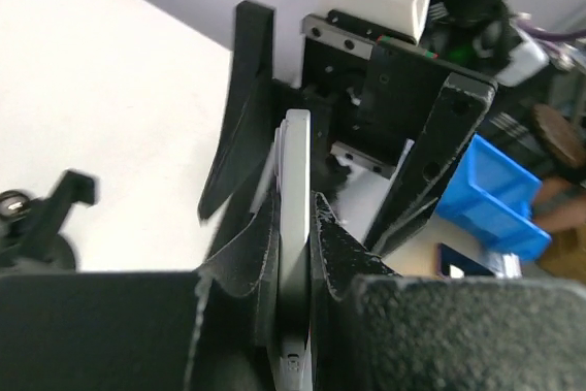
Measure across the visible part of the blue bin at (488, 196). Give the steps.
Real size: about 17.4 cm
Opposite edges: (478, 239), (524, 170)
Size in the image = sqrt((524 - 478)^2 + (239 - 170)^2) = 83 px
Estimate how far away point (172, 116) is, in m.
0.604
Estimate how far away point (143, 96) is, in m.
0.595
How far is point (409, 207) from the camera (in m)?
0.197
